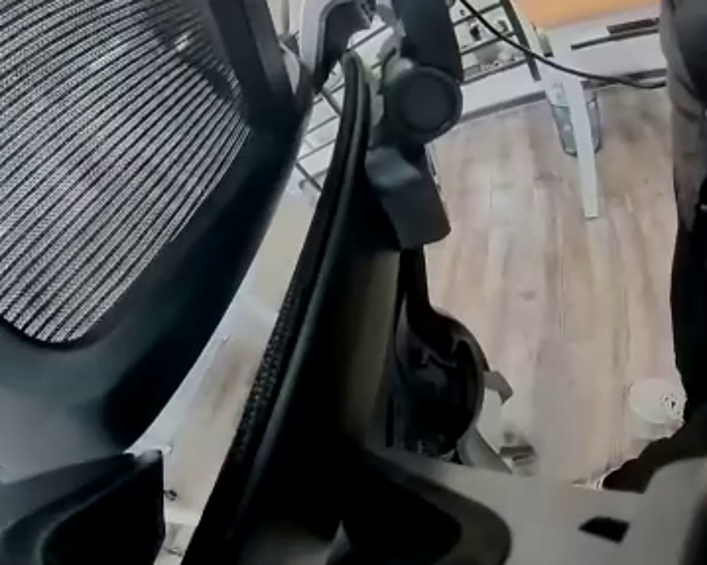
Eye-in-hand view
Looking at this photo, what's the depth of pixel <501, 274>? Round it. Say it as you would aloud. one hundred twelve centimetres
Does pixel <448, 186> lie farther from the camera than pixel <528, 268>? yes
depth of pixel <520, 211>
Round it. Say it as you would aloud. one hundred twenty-three centimetres
How distant is pixel <528, 268> from pixel <501, 274>? Round it. Say it as you would aloud. ten centimetres
Find the real distance, not the image one, between pixel <448, 186> and pixel <520, 211>. Round it. Say it as you would aloud. forty-one centimetres
